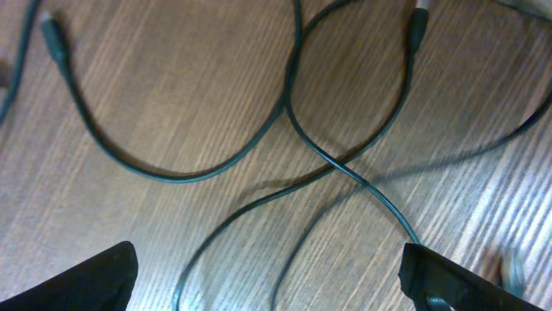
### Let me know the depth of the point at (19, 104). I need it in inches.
Approximately 7.4 in.

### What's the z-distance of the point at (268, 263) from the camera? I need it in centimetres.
Approximately 16.4 cm.

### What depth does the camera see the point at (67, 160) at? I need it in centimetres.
Approximately 18.2 cm.

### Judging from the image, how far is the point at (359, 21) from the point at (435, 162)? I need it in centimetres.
Approximately 9.1 cm.

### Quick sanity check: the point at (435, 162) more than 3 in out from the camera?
Yes.

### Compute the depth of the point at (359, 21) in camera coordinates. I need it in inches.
Approximately 6.3 in.

